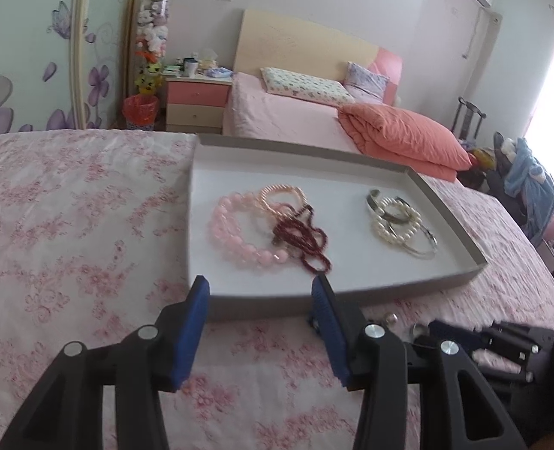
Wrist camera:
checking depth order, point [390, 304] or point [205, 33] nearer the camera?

Should be point [390, 304].

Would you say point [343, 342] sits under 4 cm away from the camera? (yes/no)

no

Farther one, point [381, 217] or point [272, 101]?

I think point [272, 101].

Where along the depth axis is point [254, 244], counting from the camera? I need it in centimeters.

Point [254, 244] sits about 22.4 cm away.

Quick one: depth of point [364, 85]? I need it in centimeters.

Approximately 191.1 cm.

